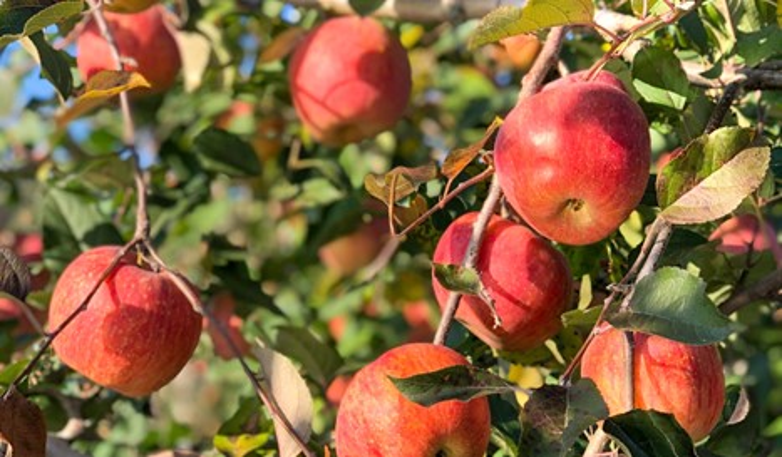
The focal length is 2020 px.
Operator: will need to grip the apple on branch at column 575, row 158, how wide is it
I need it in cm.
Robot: 7.6cm
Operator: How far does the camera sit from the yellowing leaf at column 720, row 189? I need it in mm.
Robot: 1000mm
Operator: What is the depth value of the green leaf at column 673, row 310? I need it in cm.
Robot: 94.2cm
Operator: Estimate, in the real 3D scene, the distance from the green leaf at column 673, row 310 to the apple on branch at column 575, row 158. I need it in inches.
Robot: 3.8in
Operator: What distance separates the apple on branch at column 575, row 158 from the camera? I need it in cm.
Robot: 99.2cm
